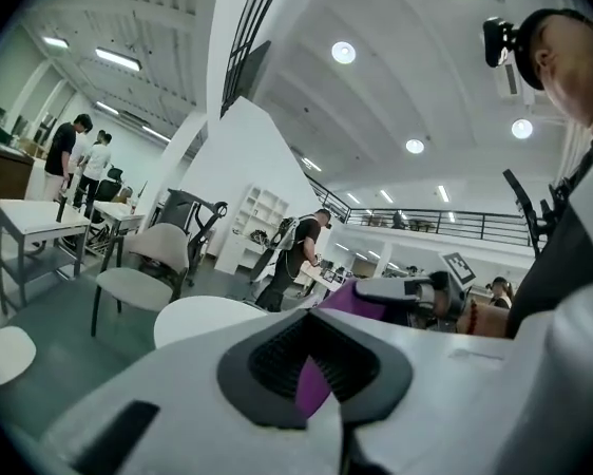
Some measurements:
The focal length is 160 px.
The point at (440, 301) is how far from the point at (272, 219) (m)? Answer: 3.730 meters
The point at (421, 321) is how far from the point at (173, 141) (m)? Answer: 3.225 meters
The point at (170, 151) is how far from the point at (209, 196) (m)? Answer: 1.270 meters
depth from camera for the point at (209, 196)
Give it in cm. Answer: 312.6 centimeters
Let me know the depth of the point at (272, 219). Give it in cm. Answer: 376.3 centimeters
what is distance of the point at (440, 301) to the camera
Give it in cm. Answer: 14.5 centimeters
